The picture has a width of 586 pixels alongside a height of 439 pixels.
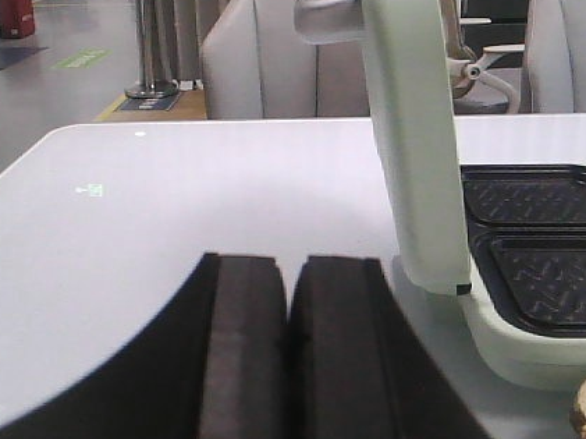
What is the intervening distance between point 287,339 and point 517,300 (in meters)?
0.33

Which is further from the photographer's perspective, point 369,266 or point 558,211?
point 558,211

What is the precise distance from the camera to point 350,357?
0.293 feet

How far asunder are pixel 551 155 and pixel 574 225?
1.019 feet

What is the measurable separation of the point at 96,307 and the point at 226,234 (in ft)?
0.47

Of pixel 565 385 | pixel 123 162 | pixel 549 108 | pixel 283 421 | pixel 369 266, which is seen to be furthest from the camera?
pixel 549 108

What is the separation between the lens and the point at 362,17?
338 mm

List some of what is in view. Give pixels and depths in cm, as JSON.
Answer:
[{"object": "breakfast maker", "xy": [569, 307], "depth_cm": 39.9}]

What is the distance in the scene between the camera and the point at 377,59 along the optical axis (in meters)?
0.32

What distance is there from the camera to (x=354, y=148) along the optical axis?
31.85 inches

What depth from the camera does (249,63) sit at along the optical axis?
47.62 inches

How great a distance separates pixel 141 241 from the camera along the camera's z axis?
1.976ft

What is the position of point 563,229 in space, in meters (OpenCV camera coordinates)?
(0.186, 0.006, 0.478)

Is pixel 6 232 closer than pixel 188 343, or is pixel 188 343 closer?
pixel 188 343

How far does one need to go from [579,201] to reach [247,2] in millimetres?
826

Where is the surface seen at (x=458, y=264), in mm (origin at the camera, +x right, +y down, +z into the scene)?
(81, 22, 342)

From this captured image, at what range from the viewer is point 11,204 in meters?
0.68

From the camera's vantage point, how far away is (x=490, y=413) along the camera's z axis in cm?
40.4
